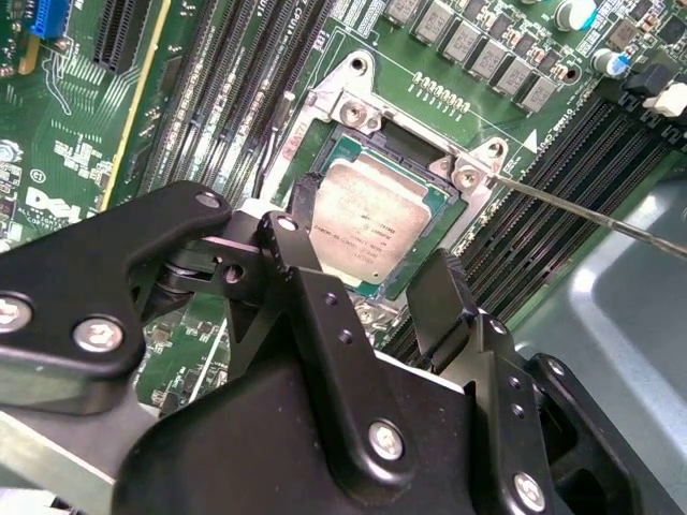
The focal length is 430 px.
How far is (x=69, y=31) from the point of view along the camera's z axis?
128mm

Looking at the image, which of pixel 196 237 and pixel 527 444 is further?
pixel 196 237

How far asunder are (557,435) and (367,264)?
8.5cm

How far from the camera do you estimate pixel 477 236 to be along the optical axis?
16.8 cm

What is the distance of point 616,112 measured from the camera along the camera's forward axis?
0.14 metres

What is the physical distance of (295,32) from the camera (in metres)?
0.13

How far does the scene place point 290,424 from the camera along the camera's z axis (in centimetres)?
6.6

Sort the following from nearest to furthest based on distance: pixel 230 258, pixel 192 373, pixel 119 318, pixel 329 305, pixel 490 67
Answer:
pixel 119 318 < pixel 329 305 < pixel 230 258 < pixel 490 67 < pixel 192 373

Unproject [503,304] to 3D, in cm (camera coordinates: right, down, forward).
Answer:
(7.0, 2.2, 18.4)

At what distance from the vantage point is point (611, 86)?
0.436 ft

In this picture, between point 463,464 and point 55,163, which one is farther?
point 55,163

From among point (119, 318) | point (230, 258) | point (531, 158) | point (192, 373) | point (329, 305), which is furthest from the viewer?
point (192, 373)

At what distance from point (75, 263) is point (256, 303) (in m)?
0.05

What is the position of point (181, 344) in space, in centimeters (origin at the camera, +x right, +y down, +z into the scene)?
(-7.3, 4.2, 19.4)

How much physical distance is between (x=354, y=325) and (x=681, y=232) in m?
0.14

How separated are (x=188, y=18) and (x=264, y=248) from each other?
75 millimetres

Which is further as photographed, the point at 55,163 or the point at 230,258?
the point at 55,163

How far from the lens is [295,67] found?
13.4cm

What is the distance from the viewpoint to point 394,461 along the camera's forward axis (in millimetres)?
61

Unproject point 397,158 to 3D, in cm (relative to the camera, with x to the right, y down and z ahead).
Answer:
(1.9, -3.3, 14.7)

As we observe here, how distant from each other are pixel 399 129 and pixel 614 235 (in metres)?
0.10

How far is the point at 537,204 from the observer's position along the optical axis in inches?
6.30
